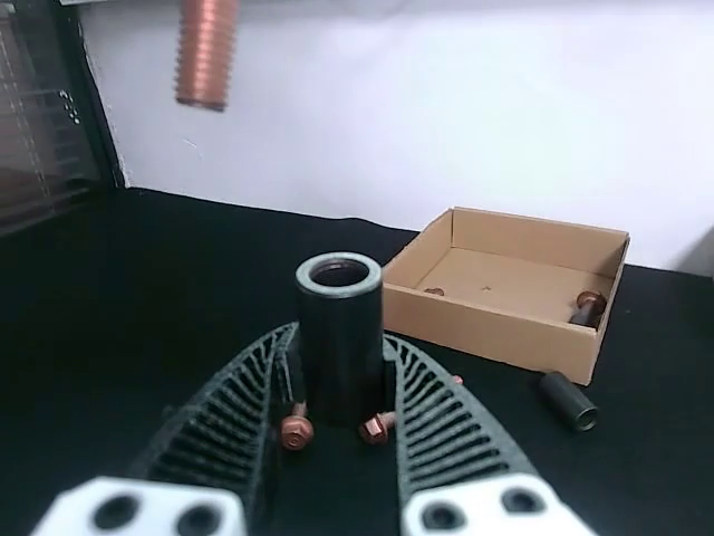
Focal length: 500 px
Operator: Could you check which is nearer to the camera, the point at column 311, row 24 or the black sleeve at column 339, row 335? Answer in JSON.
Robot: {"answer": "black sleeve at column 339, row 335"}
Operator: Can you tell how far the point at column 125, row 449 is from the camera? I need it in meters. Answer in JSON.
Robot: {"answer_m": 0.302}
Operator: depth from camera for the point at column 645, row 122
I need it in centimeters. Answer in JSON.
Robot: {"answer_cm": 39.7}
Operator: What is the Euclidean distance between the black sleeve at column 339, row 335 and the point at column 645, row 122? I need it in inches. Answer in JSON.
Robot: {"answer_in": 15.2}
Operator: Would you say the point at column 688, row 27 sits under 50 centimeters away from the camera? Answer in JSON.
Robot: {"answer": true}
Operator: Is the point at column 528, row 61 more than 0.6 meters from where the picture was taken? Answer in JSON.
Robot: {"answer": false}
